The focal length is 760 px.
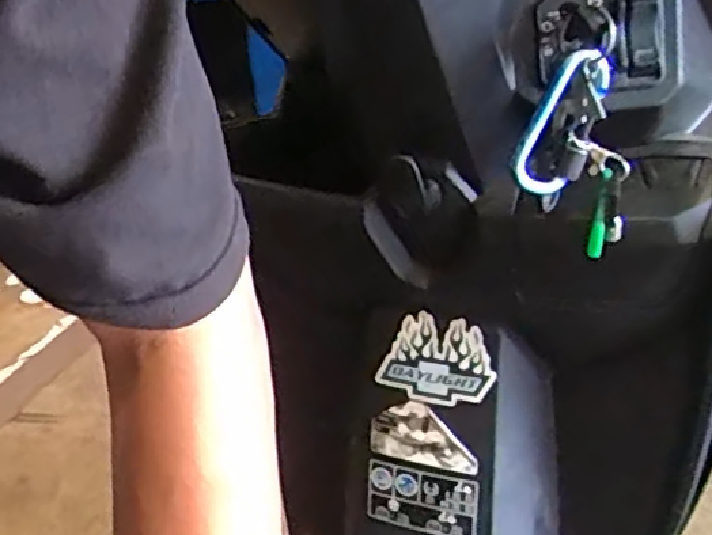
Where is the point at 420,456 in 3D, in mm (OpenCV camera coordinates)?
(46, 135, 543)

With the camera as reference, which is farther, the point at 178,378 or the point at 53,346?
the point at 53,346

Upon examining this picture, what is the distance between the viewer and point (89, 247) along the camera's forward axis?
0.23 m

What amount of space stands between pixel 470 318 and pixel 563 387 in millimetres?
75

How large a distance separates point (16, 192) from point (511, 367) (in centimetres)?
36.0

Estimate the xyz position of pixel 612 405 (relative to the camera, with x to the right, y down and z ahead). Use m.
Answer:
(0.157, 0.085, 0.470)

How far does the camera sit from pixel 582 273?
1.482ft

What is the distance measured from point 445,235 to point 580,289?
8.8cm

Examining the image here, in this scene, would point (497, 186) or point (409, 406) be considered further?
point (409, 406)

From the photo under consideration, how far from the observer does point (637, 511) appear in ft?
1.68

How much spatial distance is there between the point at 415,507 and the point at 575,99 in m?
0.31

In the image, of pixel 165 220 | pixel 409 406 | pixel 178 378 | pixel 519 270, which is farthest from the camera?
pixel 409 406

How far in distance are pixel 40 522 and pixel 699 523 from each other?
103.7cm

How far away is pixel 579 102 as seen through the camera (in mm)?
404

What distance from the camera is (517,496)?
562mm

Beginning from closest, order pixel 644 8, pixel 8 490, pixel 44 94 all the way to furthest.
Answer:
pixel 44 94, pixel 644 8, pixel 8 490

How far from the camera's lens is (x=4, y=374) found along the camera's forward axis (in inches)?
65.70

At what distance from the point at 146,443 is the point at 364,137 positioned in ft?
0.71

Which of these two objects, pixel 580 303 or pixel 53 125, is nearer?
pixel 53 125

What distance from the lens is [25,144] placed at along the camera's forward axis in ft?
0.72

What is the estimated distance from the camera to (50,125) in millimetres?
220

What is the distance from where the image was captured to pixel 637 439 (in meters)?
0.47

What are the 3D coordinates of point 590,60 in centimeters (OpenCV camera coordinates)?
(12.1, -10.7, 39.4)
